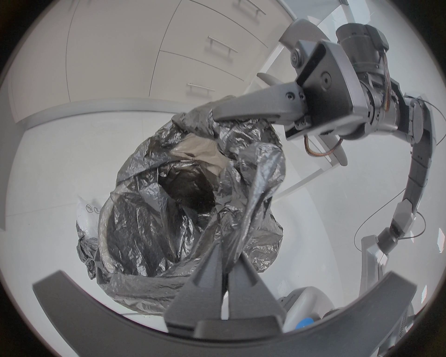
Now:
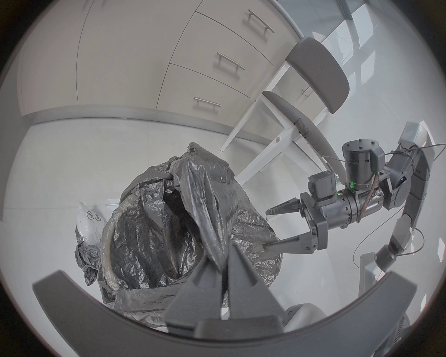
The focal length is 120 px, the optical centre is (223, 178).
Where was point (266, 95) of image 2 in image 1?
[261, 77]
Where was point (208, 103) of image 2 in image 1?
[201, 89]
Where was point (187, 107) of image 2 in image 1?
[181, 94]
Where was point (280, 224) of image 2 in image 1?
[280, 209]
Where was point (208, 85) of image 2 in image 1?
[200, 70]
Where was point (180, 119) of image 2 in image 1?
[174, 107]
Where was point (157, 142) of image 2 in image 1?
[152, 131]
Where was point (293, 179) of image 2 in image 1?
[292, 163]
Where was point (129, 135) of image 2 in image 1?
[124, 126]
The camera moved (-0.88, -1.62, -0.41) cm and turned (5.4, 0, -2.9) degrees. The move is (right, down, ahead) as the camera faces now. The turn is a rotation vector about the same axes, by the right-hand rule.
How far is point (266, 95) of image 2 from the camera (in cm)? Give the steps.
In image 1: (261, 77)
Lens distortion: too large to triangulate
Estimated depth ≈ 39.3 cm
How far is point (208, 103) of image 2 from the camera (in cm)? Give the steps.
In image 1: (201, 89)
Lens distortion: too large to triangulate
Estimated depth ≈ 55.4 cm
